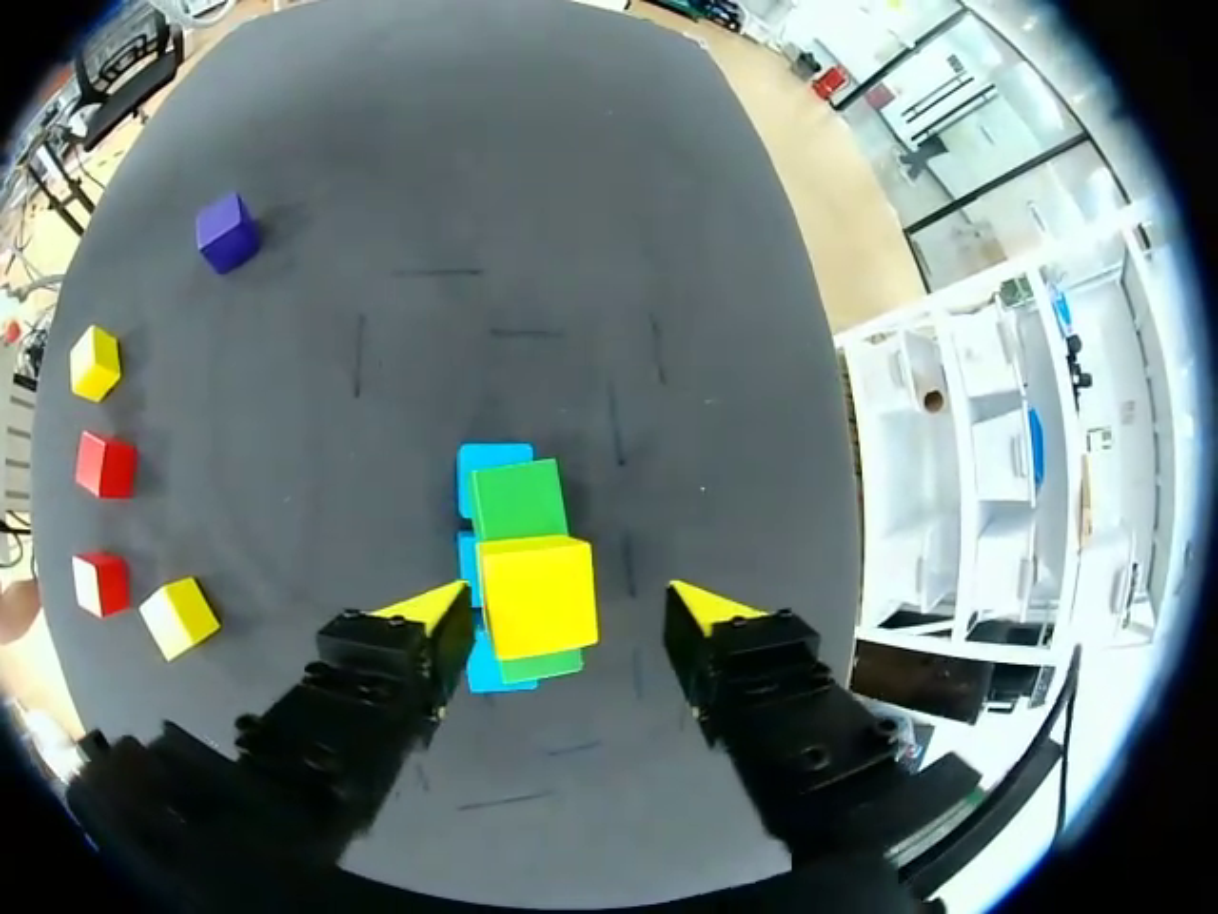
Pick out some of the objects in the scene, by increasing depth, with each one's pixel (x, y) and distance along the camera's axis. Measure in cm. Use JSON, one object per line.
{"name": "yellow cube", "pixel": [539, 596], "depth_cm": 10.1}
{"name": "green cube", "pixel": [560, 663], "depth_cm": 12.8}
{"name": "green cube", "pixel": [522, 499], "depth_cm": 13.2}
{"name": "blue cube", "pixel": [484, 673], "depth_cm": 14.4}
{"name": "blue cube", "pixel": [469, 572], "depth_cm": 15.6}
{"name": "blue cube", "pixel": [471, 457], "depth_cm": 15.7}

